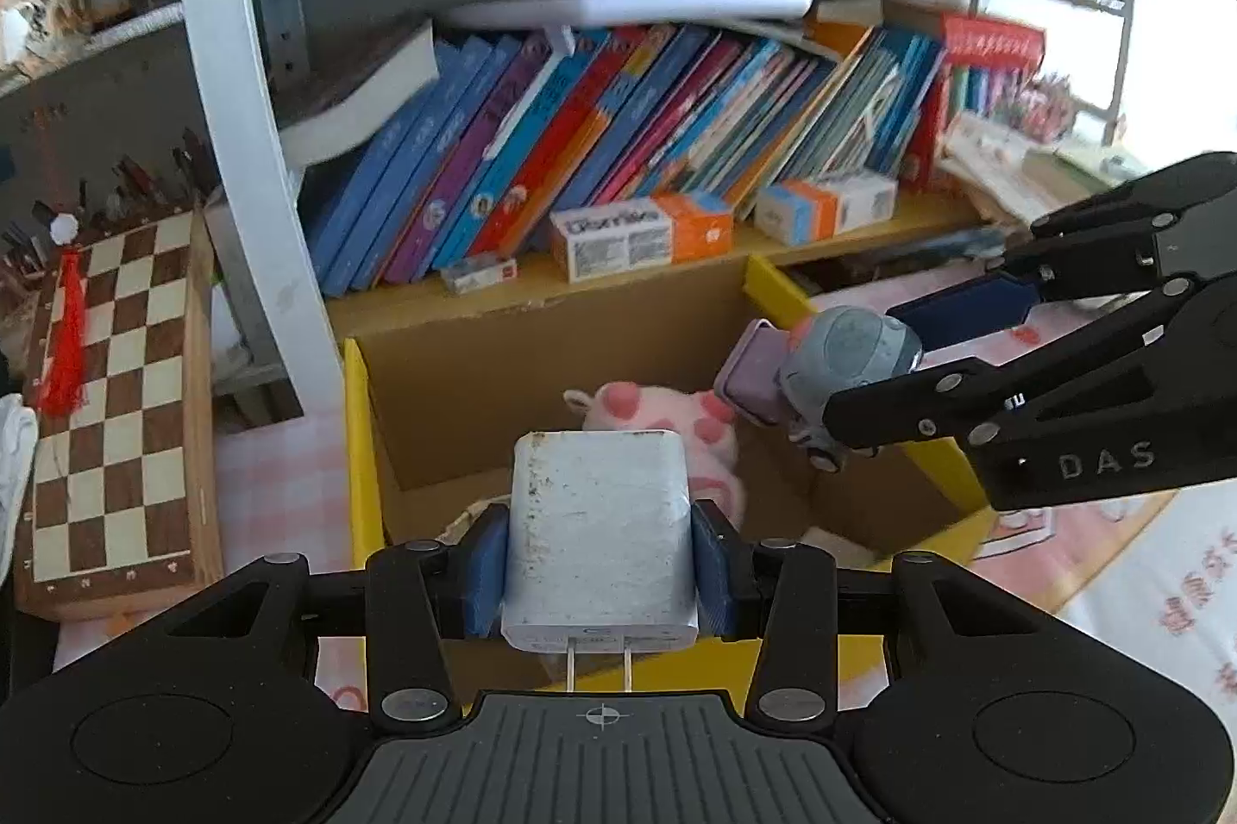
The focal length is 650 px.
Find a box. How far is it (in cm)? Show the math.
Pixel: (615, 238)
Endpoints: (552, 249), (731, 217)
Size in the image = √((731 − 552)² + (249 − 217)²) = 182 px
True size ≈ 15.1 cm
Distance = focal length × true size ÷ size in the image = 650 × 15.1 ÷ 182 = 53.9 cm
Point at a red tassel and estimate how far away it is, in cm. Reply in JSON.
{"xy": [59, 393], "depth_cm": 30.3}
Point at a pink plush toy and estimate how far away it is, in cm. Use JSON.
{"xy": [620, 405], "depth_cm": 32.4}
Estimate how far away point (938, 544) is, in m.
0.20
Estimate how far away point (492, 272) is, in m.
0.50
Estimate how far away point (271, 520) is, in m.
0.36
